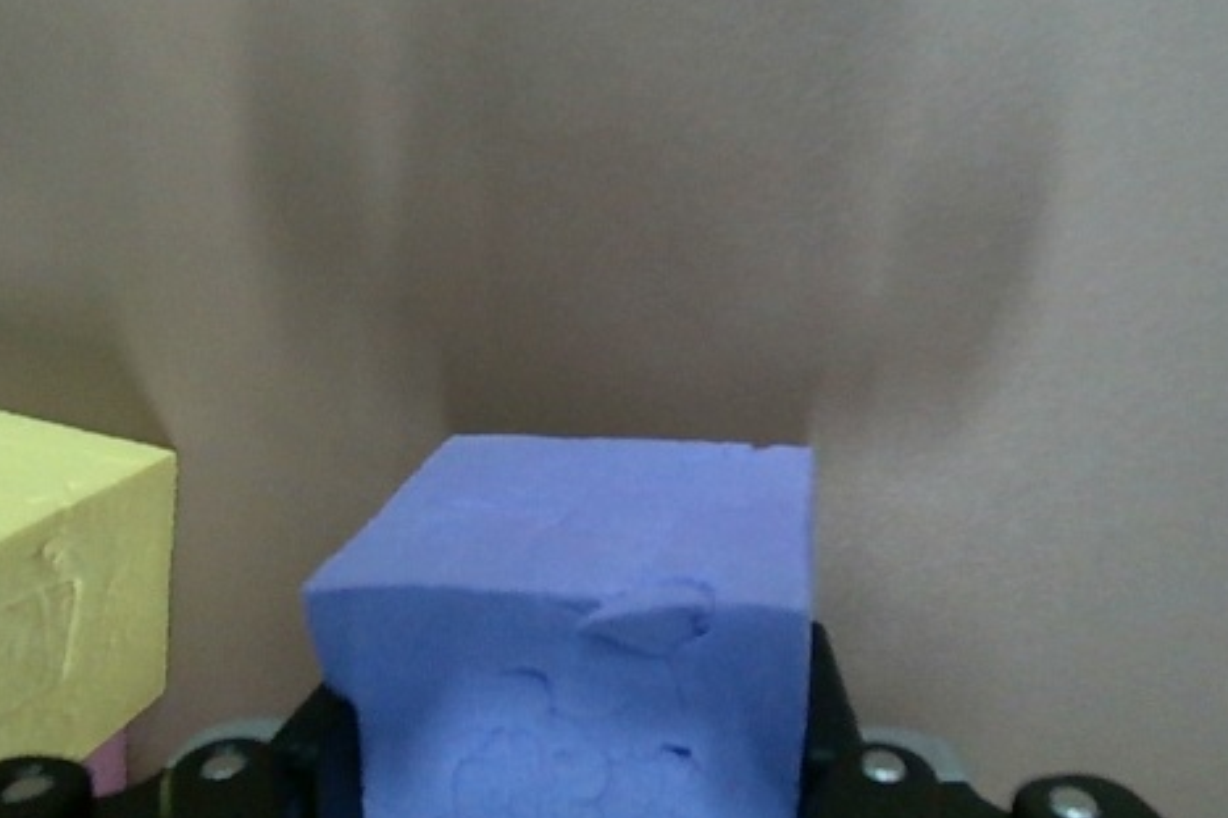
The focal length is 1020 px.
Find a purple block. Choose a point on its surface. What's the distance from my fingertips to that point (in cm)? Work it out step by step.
Where the fingertips would meet: at (596, 704), depth ~ 16.4 cm
Purple block: at (561, 635), depth ~ 11.7 cm
Ahead = object depth - fingertip depth = 11.7 - 16.4 = -4.7 cm
Right of the fingertips ~ -0.1 cm
Down from the fingertips ~ -2.6 cm
Straight-line distance = sqrt(ahead**2 + right**2 + down**2) = sqrt((-4.7)**2 + (-0.1)**2 + (-2.6)**2) = 5.4 cm
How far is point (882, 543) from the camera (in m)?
0.19
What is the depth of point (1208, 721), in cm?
18.7
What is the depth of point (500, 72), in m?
0.19
